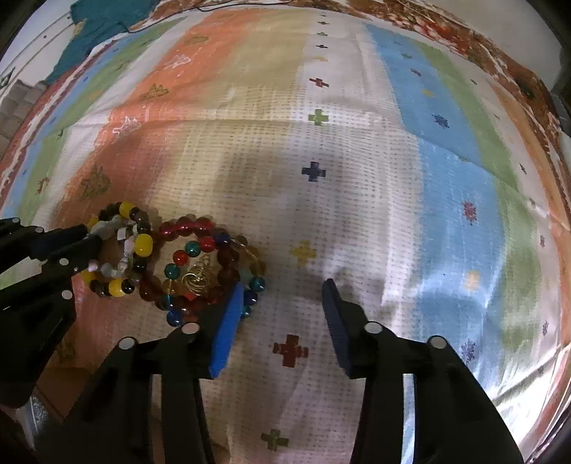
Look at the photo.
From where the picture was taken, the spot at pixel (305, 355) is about 11.0 cm away.
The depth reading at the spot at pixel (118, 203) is 13.2 cm.
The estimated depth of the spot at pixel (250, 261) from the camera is 12.7 cm.
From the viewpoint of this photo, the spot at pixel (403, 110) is 17.7 cm away.
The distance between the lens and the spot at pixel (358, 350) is 6.8 cm.
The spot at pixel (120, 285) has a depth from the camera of 11.1 cm.
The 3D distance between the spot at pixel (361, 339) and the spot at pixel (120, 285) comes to 13.8 cm.
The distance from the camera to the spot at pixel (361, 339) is 7.2 cm.
